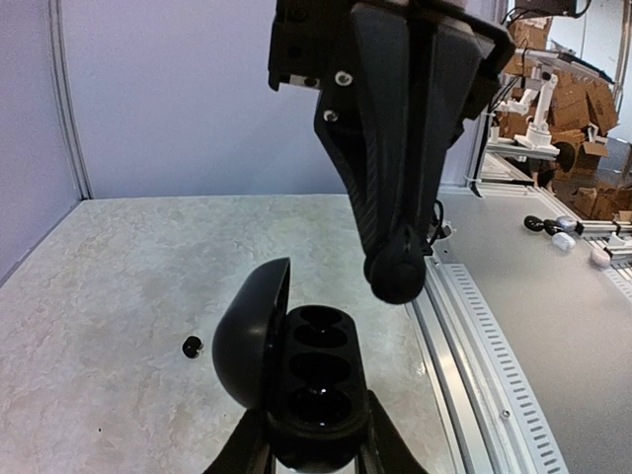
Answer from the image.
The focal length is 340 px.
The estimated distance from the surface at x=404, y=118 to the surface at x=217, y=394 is 34 cm.
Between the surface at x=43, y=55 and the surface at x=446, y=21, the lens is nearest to the surface at x=446, y=21.
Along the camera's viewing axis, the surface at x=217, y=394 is 33 cm out.
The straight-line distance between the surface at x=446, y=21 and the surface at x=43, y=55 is 87 cm.
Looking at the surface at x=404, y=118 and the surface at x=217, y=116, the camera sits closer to the surface at x=404, y=118.
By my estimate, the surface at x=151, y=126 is 70 cm from the camera.
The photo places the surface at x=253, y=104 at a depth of 69 cm.
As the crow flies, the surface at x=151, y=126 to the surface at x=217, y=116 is 17 cm.
